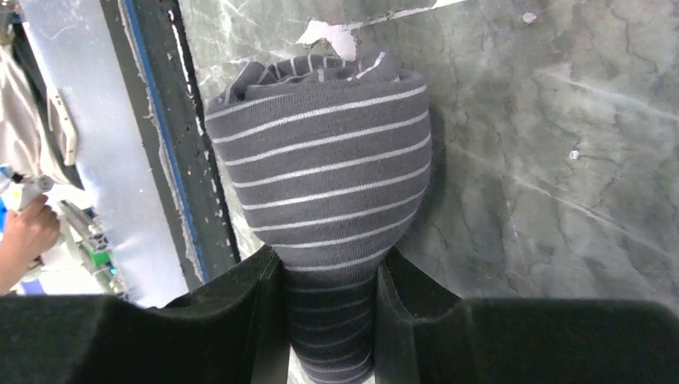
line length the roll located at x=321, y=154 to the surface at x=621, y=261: 8.1 centimetres
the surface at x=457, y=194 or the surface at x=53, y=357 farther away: the surface at x=457, y=194
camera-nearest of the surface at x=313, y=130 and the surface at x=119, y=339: the surface at x=119, y=339
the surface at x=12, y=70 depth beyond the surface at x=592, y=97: 76.6 centimetres
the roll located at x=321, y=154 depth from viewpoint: 8.8 centimetres
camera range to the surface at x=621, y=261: 9.2 centimetres
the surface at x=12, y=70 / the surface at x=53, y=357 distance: 113.1 centimetres
